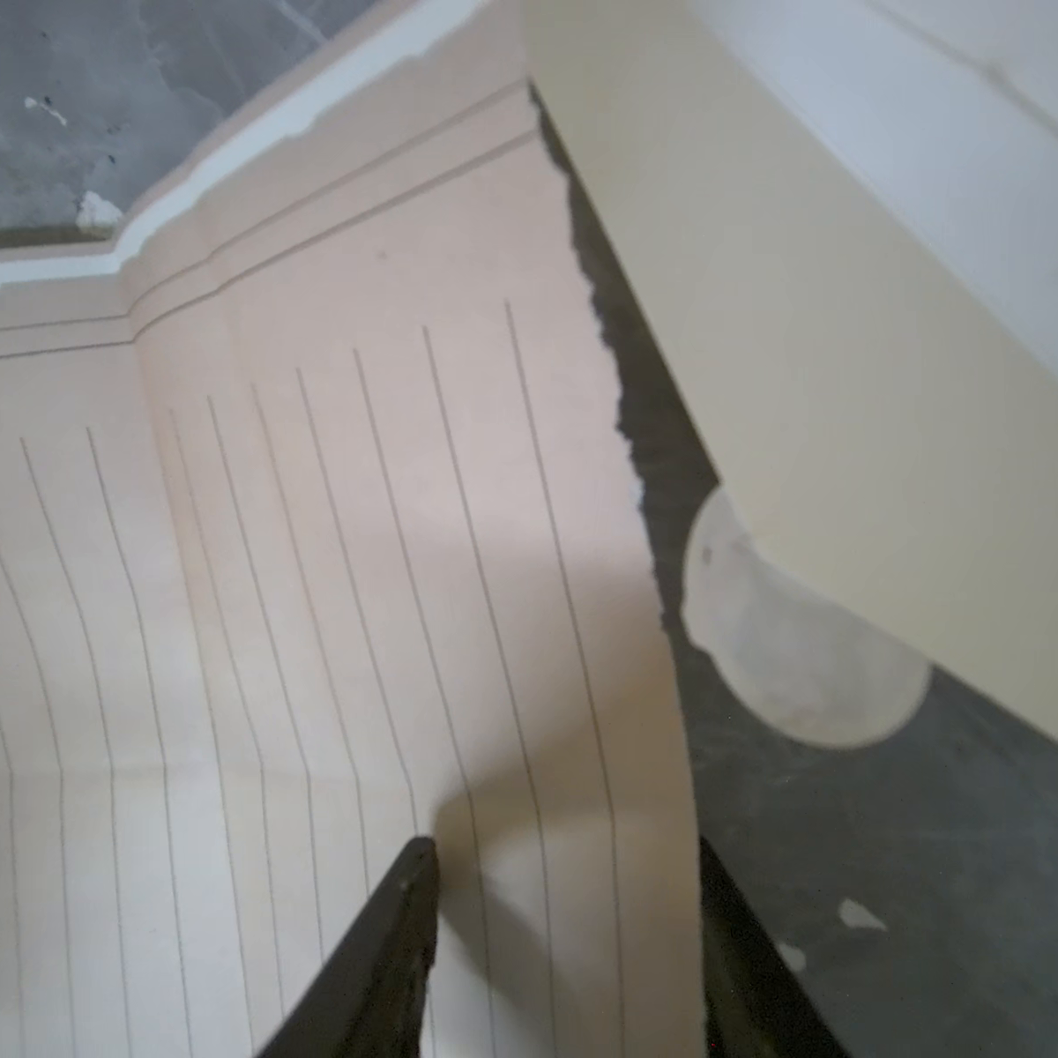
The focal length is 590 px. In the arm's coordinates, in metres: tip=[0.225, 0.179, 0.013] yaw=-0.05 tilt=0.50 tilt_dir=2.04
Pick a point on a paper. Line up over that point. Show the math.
Paper: pixel (194, 538)
Going straight down, the gripper lands at: (562, 840)
Error right in the image ≈ -0.064 m
Error up in the image ≈ 0.049 m
Image right, in the arm's axes = (cos(yaw), sin(yaw)) = (cos(-0.05), sin(-0.05)) = (0.999, -0.050)
Image up, in the arm's axes = (-sin(yaw), cos(yaw)) = (0.050, 0.999)
Move = error right × image right + error up × image up = -0.064 × (0.999, -0.050) + 0.049 × (0.050, 0.999) = (-0.061, 0.052) m
Goal = tip + move = (0.225, 0.179) + (-0.061, 0.052) = (0.164, 0.231) m
Distance to move = √((-0.061)² + 0.052²) = 0.080 m
Lined up before the move (within 0.02 m)? 0.080 ≥ 0.02, so no
